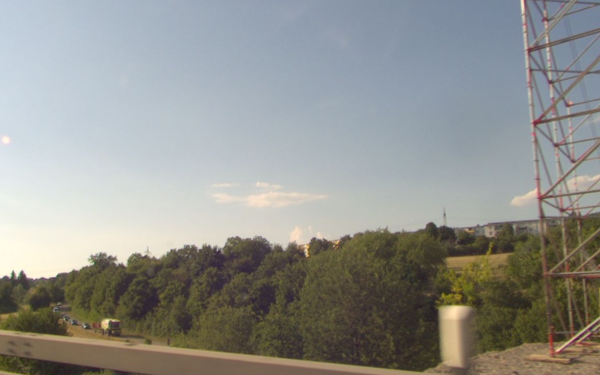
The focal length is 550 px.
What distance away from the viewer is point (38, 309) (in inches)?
2526

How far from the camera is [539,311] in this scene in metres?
72.0

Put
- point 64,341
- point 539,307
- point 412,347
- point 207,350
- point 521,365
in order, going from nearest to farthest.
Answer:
point 521,365 < point 412,347 < point 207,350 < point 64,341 < point 539,307

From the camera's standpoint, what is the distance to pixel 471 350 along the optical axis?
78297mm

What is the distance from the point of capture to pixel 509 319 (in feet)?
246

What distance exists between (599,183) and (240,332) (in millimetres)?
30359

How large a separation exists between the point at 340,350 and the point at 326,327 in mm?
7331

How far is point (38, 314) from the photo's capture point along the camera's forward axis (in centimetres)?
6321

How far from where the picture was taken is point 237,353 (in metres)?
42.2

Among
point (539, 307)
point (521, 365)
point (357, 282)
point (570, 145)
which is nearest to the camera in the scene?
point (521, 365)

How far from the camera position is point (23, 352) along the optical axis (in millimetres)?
58427

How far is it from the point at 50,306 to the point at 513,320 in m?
59.7

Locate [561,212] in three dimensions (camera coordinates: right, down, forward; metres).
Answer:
(8.08, 0.82, 18.51)

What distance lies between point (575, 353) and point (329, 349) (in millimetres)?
14879

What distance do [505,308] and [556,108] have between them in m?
68.9

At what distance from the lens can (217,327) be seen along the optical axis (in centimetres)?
4463

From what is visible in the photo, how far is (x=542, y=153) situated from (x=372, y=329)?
20.2 m

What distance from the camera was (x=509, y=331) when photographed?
245 feet

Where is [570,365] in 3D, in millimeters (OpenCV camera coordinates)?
(6758, 4371, 14564)

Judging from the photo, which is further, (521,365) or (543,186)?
(543,186)

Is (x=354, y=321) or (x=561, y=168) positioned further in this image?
(x=354, y=321)

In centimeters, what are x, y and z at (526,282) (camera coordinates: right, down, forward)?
(3141, 1316, 8139)

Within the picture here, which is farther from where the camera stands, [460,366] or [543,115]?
[460,366]
